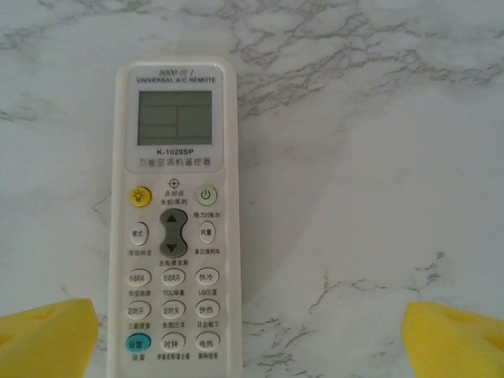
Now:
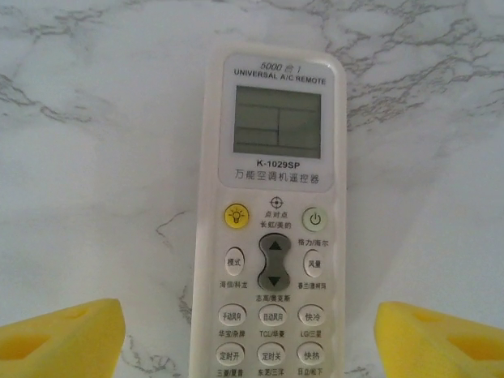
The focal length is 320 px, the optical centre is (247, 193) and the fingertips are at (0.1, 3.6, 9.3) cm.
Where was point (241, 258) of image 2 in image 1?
[145, 230]
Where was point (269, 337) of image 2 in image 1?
[172, 295]
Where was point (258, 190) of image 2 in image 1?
[158, 174]
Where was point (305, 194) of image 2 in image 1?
[198, 174]
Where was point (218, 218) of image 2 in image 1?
[125, 199]
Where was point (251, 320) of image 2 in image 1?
[155, 281]
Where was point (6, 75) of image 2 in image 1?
out of view
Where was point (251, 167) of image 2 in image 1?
[152, 156]
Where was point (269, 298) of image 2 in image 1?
[170, 262]
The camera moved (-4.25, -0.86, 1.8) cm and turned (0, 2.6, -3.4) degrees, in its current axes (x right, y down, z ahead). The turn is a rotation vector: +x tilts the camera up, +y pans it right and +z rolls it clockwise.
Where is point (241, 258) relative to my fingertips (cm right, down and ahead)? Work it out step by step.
Same point in image 1: (145, 230)
Lens distortion: small
Without the rotation = (145, 230) rotated by (0, -2.6, 3.4) degrees = (127, 224)
Parallax in x = 127 − 241 = -114 px
Pixels from centre = 127 − 247 = -120 px
Depth = (focal length × move right − pixels from centre × move ahead) / parallax = (320 × (-4.25) − (-120) × 1.8) / (-114) = (-1360 − (-216)) / (-114) = -1144 / (-114) = 10.0 cm
Right of the camera = (x − centre x) × depth / focal length = (241 − 247) × 10.0 / 320 = -0.2 cm
Down from the camera = (y − centre y) × depth / focal length = (258 − 193) × 10.0 / 320 = 2.0 cm
Offset = (right, down, depth) − fingertips = (-0.2, 2.0, 10.0) − (0.1, 3.6, 9.3) = (-0.3, -1.6, 0.7) cm
Would the fingertips close on that exact spot? maybe
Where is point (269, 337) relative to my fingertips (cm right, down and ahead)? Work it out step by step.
Same point in image 1: (172, 295)
Lens distortion: small
Without the rotation = (172, 295) rotated by (0, -2.6, 3.4) degrees = (150, 291)
Parallax in x = 150 − 269 = -119 px
Pixels from centre = 150 − 247 = -97 px
Depth = (focal length × move right − pixels from centre × move ahead) / parallax = (320 × (-4.25) − (-97) × 1.8) / (-119) = (-1360 − (-174.6)) / (-119) = -1185.4 / (-119) = 10.0 cm
Right of the camera = (x − centre x) × depth / focal length = (269 − 247) × 10.0 / 320 = 0.7 cm
Down from the camera = (y − centre y) × depth / focal length = (337 − 193) × 10.0 / 320 = 4.5 cm
Offset = (right, down, depth) − fingertips = (0.7, 4.5, 10.0) − (0.1, 3.6, 9.3) = (0.6, 0.9, 0.7) cm
Would the fingertips close on that exact spot? maybe
